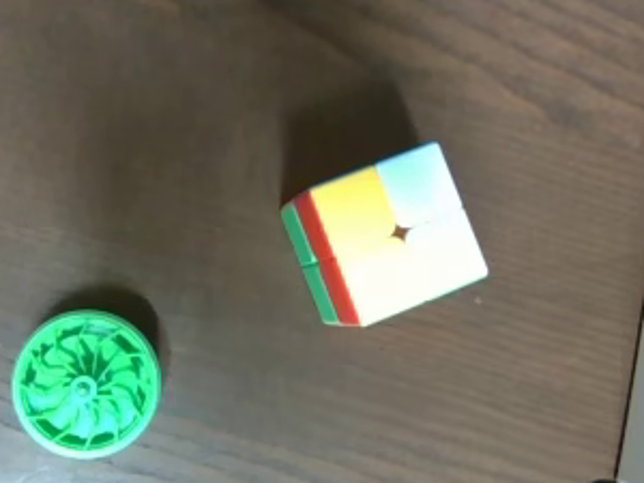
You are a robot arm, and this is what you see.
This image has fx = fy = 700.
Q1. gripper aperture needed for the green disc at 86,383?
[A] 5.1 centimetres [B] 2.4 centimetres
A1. A

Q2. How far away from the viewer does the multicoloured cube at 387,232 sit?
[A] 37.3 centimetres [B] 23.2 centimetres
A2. B

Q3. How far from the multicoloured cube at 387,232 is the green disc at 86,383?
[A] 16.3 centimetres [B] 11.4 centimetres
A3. B

